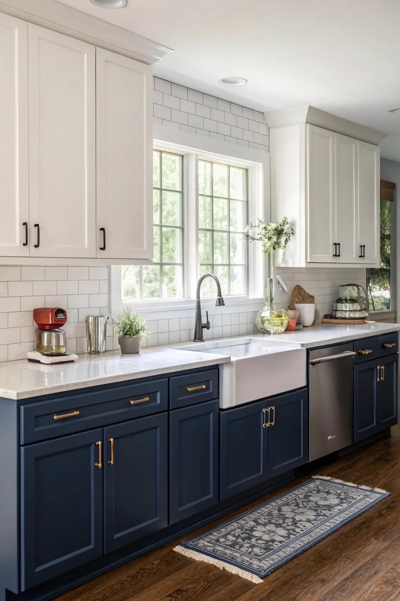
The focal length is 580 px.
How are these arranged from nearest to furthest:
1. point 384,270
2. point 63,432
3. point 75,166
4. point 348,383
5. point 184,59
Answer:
point 63,432, point 75,166, point 184,59, point 348,383, point 384,270

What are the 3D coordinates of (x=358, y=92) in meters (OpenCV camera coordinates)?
(1.14, -1.49, 4.16)

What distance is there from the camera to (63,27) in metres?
2.74

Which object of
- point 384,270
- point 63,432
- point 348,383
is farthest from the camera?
point 384,270

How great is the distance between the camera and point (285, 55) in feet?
11.2

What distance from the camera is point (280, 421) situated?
3.64 meters

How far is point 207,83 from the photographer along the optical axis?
3.88 meters

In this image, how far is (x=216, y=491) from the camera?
3164mm

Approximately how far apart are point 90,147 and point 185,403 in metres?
1.38

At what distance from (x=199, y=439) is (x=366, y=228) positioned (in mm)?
3014

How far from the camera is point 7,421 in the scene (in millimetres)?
2281

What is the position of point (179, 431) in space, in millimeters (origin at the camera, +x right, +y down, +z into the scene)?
(-102, 666, 2938)

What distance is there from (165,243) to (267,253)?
1053 millimetres

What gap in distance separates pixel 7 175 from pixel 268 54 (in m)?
1.77

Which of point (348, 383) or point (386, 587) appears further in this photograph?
point (348, 383)

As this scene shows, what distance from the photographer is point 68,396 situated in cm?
240

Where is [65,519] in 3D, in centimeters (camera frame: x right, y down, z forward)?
(-56, 91, 241)

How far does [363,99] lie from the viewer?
4340mm

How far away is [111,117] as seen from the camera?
3.00 m

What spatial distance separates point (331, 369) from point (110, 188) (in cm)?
209

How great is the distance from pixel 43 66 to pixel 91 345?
57.4 inches

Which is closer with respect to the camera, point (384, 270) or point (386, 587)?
point (386, 587)

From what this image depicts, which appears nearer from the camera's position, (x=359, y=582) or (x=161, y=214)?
(x=359, y=582)
